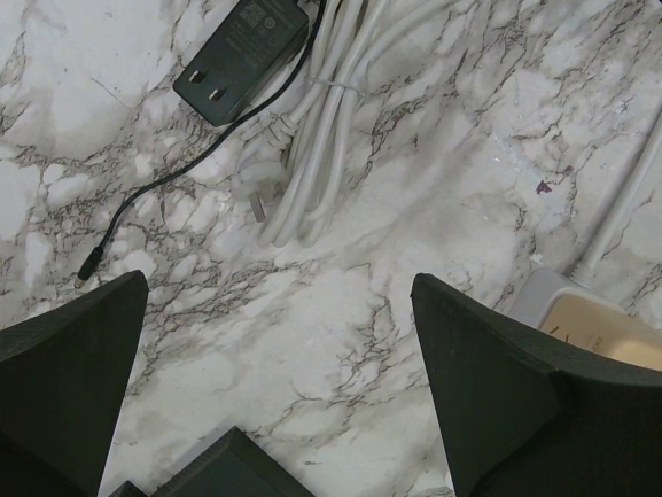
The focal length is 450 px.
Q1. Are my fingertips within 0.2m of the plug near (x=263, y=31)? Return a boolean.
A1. true

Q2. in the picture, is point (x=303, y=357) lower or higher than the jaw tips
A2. lower

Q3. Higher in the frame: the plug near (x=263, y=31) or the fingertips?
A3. the plug near (x=263, y=31)

